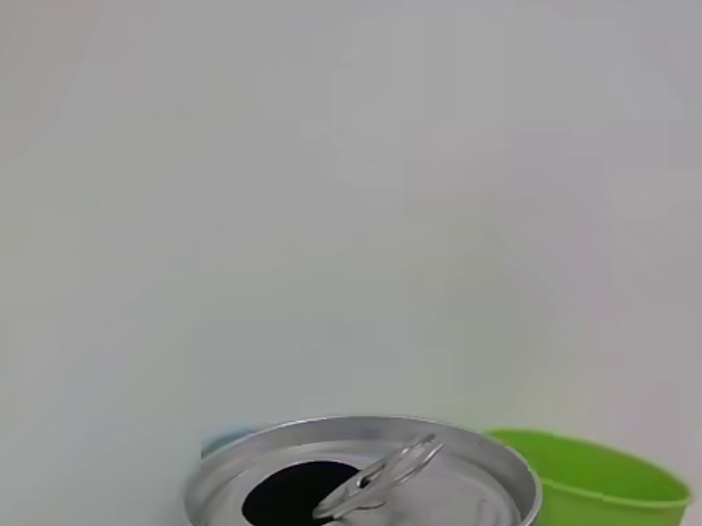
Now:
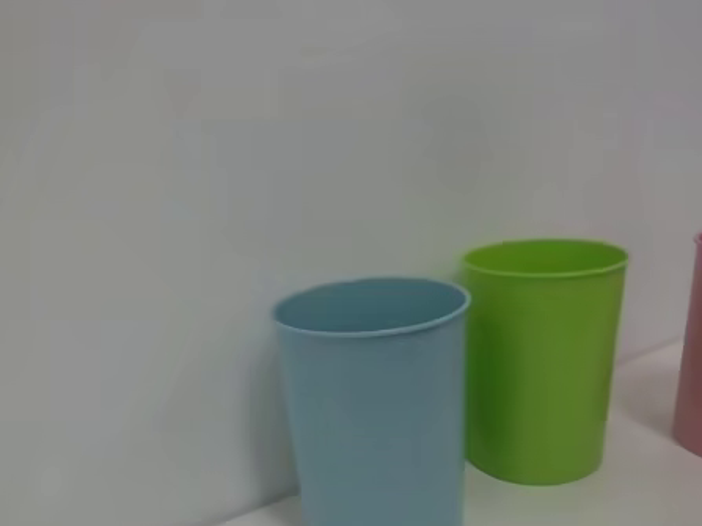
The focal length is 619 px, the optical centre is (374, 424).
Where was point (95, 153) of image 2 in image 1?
[24, 182]
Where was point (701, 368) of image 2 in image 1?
out of view
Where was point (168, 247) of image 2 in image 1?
[93, 328]
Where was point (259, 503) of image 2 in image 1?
out of view
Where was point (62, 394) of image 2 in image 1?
out of view
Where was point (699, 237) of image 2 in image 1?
out of view
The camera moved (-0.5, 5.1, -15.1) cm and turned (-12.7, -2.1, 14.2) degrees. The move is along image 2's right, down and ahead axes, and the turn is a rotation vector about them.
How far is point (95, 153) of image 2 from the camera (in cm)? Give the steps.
In image 1: (24, 182)
Lens distortion: small
Without the rotation = (24, 182) rotated by (12.7, 2.1, -14.2) degrees = (-50, 119)
Parallax in x = -50 - 95 = -145 px
Pixels from centre = -50 - 374 = -424 px
Depth = (focal length * move right - pixels from centre * move ahead) / parallax = (619 * (-0.5) - (-424) * (-15.1)) / (-145) = (-309.5 - 6402.4) / (-145) = -6711.9 / (-145) = 46.3 cm
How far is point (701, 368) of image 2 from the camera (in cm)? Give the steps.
In image 1: out of view, so can't triangulate
Estimated depth ~ 63.9 cm
